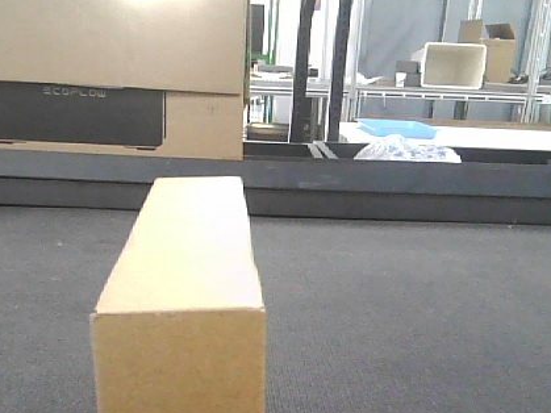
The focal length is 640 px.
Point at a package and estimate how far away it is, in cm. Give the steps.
Position in the image: (183, 328)
Edges: (91, 343), (265, 328)
Apparent size = sqrt((265 - 91)^2 + (343 - 328)^2) = 175 px
Real size: about 5.6 cm
Distance = focal length * real size / apparent size = 640 * 5.6 / 175 = 20.5 cm
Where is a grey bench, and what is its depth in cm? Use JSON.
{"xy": [484, 379], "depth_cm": 48.7}
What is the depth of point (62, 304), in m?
0.582
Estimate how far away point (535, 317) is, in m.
0.605
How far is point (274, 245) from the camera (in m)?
0.783
